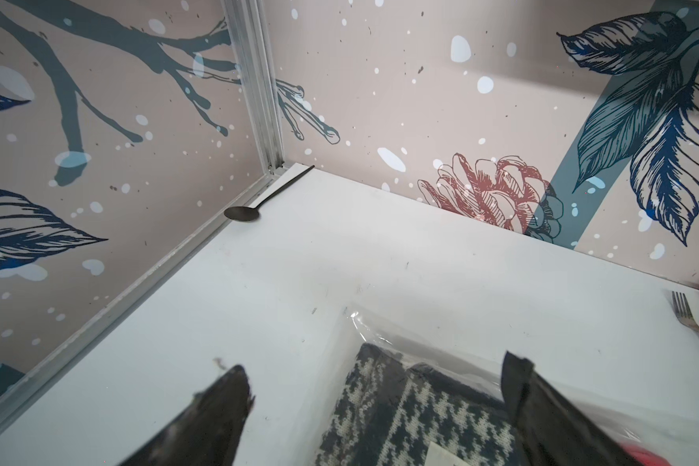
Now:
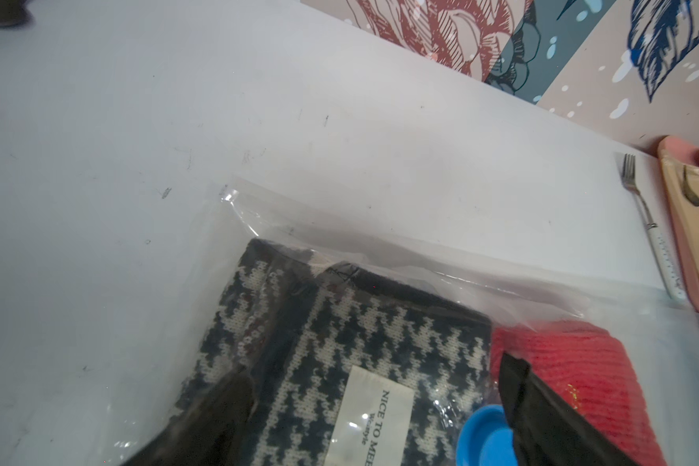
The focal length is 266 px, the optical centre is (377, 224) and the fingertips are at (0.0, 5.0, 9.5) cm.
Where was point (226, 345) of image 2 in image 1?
[349, 411]
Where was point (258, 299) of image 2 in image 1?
[370, 381]
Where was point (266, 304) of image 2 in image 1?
[376, 385]
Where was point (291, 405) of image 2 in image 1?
[390, 459]
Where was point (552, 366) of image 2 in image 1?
out of view
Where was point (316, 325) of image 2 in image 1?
[406, 405]
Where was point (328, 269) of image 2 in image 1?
[412, 367]
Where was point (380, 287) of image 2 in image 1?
[448, 385]
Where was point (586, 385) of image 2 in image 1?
out of view
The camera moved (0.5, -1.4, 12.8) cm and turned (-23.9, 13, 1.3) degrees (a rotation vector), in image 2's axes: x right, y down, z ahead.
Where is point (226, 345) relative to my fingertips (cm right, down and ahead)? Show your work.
Match in image 1: (349, 411)
Lens distortion: small
Without the rotation = (349, 411) rotated by (23.9, -13, -1.3) degrees = (298, 282)
Shift in x = 298 − 226 = 72 px
Pixels from centre = 298 − 377 = -79 px
Depth = (focal length × move right − pixels from centre × move ahead) ÷ shift = (266 × 0.5 − (-79) × 12.8) ÷ 72 = (133 − (-1011.2)) ÷ 72 = 1144.2 ÷ 72 = 15.9 cm
Right of the camera ≈ -9.1 cm
Down from the camera ≈ 6.7 cm
Offset = (right, down, depth) − fingertips = (-9.1, 6.7, 15.9) − (0.0, 5.0, 9.5) = (-9.1, 1.7, 6.4) cm
If I closed now, would that point be between the fingertips? no
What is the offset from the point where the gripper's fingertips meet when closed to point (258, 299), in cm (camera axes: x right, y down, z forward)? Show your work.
Match in image 1: (370, 381)
Lens distortion: small
Without the rotation = (370, 381) rotated by (23.9, -13, -1.3) degrees = (315, 258)
Shift in x = 315 − 258 = 57 px
Pixels from centre = 315 − 377 = -62 px
Depth = (focal length × move right − pixels from centre × move ahead) ÷ shift = (266 × 0.5 − (-62) × 12.8) ÷ 57 = (133 − (-793.6)) ÷ 57 = 926.6 ÷ 57 = 16.3 cm
Right of the camera ≈ -7.3 cm
Down from the camera ≈ 4.3 cm
Offset = (right, down, depth) − fingertips = (-7.3, 4.3, 16.3) − (0.0, 5.0, 9.5) = (-7.3, -0.7, 6.8) cm
If I closed now, would that point be between the fingertips? no
